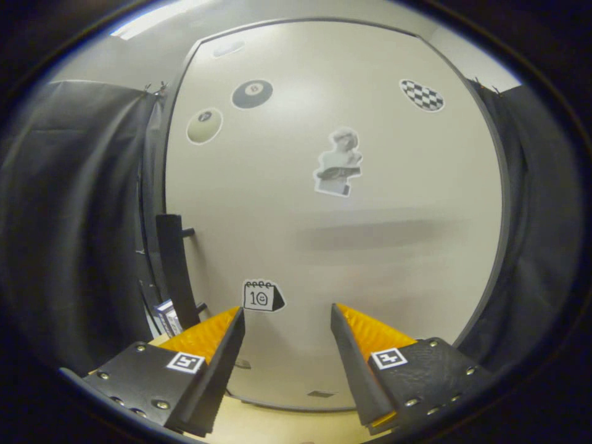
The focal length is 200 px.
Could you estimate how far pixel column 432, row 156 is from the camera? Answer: That's 12 cm.
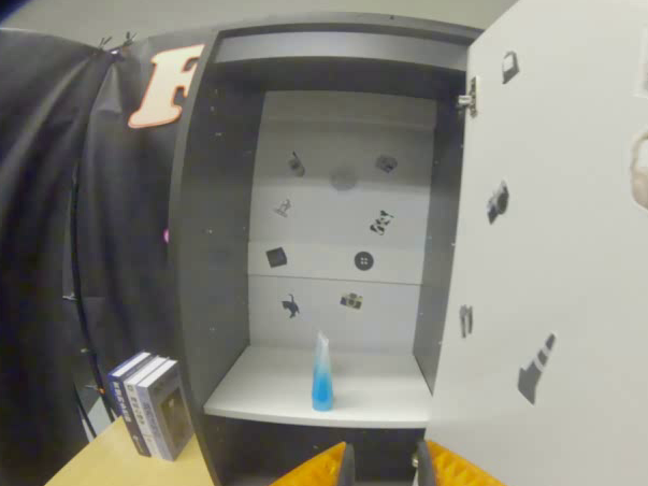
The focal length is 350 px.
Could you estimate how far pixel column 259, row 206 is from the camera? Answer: That's 68 cm.
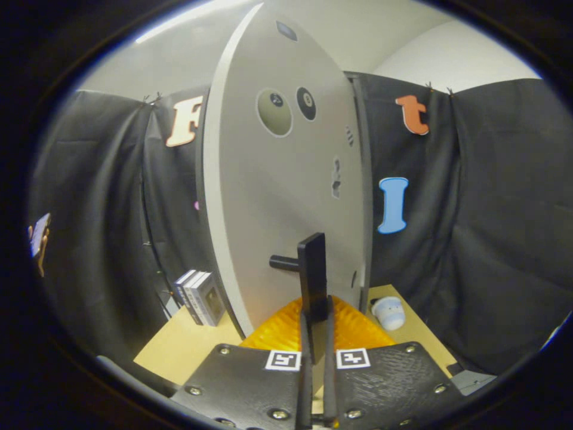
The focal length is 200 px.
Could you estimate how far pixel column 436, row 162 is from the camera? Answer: That's 71 cm.
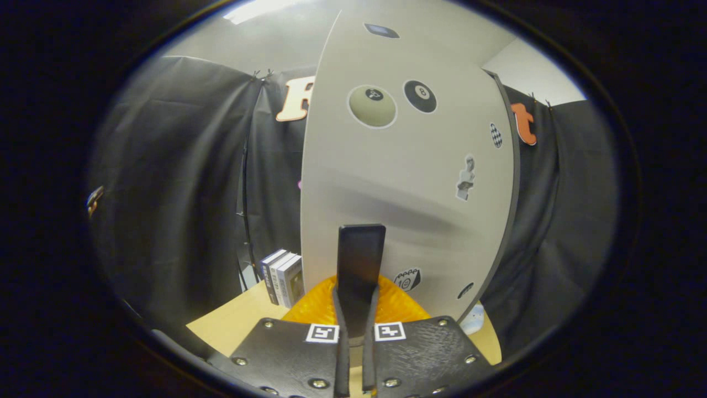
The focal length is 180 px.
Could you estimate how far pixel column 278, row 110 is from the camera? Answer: That's 73 cm.
